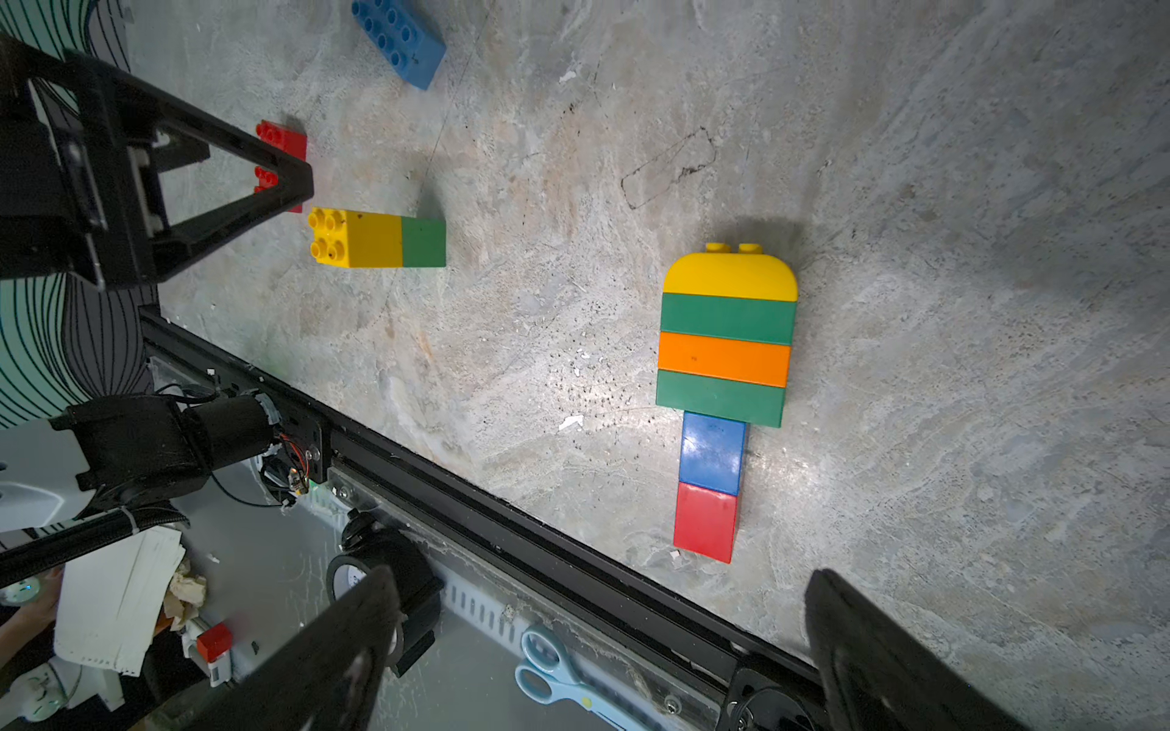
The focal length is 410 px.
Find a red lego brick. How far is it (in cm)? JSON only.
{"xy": [704, 513], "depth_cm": 22.5}
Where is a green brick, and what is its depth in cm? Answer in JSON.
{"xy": [729, 399], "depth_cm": 20.8}
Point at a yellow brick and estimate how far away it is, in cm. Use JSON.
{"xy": [355, 237], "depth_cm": 25.0}
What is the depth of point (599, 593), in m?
0.303
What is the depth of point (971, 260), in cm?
18.2
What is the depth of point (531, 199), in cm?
27.3
